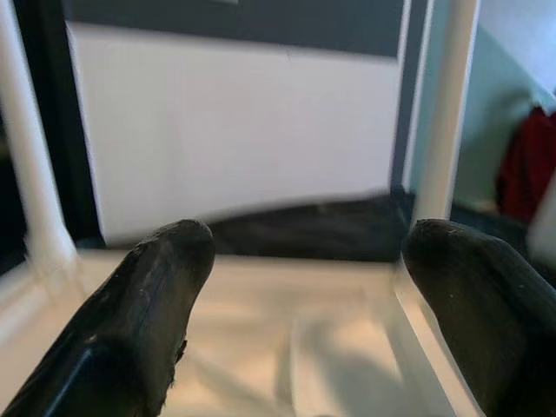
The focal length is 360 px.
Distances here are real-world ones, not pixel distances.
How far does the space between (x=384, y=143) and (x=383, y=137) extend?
15 millimetres

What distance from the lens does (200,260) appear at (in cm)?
9.0

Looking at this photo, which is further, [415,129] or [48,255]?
[415,129]

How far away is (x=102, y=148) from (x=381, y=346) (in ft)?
1.61

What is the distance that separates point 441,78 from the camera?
1.248 ft

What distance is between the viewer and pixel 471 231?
0.08 m

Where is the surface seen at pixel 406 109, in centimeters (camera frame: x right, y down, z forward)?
(30.3, -23.4, 85.4)

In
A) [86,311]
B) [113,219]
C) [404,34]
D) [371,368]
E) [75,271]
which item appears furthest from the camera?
[404,34]

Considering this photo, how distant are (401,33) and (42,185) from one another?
2.504ft

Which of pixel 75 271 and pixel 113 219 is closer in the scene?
pixel 75 271

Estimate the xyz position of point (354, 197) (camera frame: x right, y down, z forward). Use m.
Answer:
(0.180, -0.022, 0.863)

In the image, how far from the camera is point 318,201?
815mm

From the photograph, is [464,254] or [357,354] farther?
[357,354]

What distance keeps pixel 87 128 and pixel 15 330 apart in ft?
1.04

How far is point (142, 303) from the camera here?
0.203 ft

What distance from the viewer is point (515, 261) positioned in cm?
6.8

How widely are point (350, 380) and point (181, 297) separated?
0.27 metres

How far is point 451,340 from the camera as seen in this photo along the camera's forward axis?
79 millimetres

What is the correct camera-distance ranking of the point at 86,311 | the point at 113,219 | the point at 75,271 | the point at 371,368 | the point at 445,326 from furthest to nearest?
the point at 113,219 → the point at 75,271 → the point at 371,368 → the point at 445,326 → the point at 86,311

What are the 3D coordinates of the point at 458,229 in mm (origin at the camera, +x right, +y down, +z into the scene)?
(42, 5, 83)

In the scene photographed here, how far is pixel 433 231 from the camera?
0.290 feet

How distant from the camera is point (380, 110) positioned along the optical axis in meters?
0.83

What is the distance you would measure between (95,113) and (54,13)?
137mm
